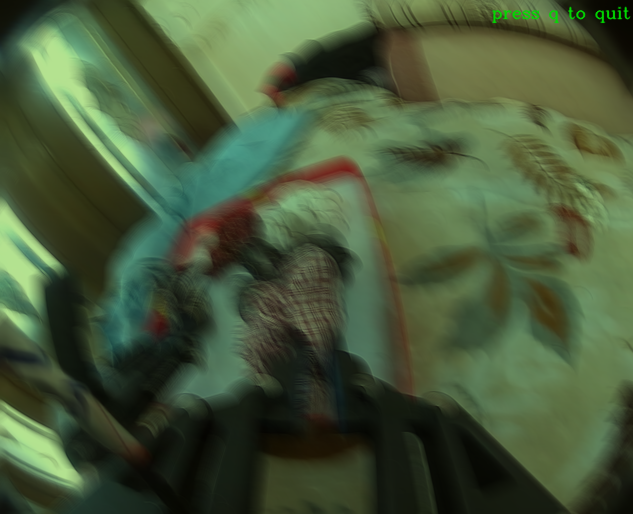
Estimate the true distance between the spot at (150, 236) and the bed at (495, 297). 48.3 cm
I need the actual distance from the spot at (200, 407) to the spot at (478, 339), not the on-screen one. 16.1 cm
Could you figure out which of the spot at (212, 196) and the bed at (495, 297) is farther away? the spot at (212, 196)
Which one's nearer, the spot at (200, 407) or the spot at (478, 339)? the spot at (200, 407)
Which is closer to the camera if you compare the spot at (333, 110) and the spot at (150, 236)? the spot at (150, 236)
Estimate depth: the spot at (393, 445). 4.9 cm
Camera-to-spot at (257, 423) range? 5.9 cm
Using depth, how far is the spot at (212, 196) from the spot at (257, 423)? 43.5 cm
